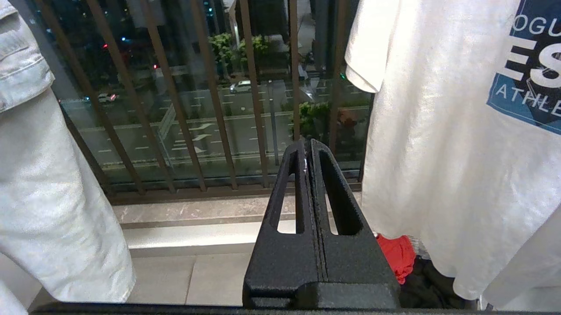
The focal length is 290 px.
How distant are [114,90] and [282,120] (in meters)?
0.56

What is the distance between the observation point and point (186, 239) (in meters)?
1.26

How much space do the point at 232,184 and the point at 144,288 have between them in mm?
602

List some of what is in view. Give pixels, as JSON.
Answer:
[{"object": "garment", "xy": [443, 145]}, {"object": "laundry basket", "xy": [418, 246]}]

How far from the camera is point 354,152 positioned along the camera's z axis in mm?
1121

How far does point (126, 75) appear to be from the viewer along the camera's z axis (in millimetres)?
892

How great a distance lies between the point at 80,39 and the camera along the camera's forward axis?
2.687 ft

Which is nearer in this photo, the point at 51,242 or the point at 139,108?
the point at 51,242

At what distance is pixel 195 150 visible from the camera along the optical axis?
1091 mm

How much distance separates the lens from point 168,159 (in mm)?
1126

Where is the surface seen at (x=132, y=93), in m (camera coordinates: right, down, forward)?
(-0.487, -0.224, 0.934)

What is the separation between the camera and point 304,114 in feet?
3.29

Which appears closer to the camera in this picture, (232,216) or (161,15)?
(161,15)

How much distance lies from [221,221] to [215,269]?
10.53 inches

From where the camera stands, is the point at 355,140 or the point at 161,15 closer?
the point at 161,15

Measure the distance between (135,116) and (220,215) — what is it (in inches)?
19.14

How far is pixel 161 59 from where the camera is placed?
0.86 meters

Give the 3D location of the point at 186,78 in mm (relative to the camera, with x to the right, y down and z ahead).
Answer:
(-301, -267, 904)
